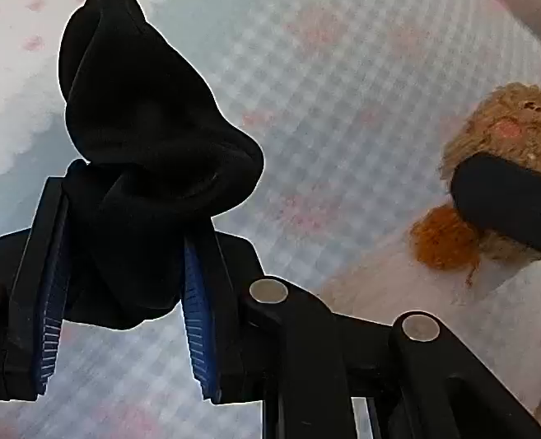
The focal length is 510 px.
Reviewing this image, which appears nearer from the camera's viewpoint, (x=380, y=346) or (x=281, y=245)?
(x=380, y=346)

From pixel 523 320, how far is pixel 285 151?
293mm

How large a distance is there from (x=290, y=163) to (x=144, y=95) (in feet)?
1.008

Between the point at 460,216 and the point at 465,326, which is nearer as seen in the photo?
the point at 460,216

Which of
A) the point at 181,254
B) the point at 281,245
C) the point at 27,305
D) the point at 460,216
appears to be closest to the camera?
the point at 27,305

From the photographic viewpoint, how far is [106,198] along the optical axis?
100 millimetres

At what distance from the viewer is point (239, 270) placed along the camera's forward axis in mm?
97

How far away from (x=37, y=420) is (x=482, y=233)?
30.3cm

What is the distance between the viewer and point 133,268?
0.110 m

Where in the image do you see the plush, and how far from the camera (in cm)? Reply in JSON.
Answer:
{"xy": [511, 140], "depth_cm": 14.6}

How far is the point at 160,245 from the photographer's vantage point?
107mm

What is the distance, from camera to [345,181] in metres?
0.412

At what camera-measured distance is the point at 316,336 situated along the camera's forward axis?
0.080 meters

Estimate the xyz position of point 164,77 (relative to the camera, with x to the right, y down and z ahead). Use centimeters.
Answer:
(-2.0, -2.8, 9.4)

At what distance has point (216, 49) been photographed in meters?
0.395

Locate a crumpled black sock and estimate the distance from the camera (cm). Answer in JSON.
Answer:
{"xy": [141, 140], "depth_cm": 9.8}

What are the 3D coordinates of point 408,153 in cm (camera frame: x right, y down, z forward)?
(12.1, -5.1, 43.4)

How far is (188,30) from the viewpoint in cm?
39.0

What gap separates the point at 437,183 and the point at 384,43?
0.138 metres
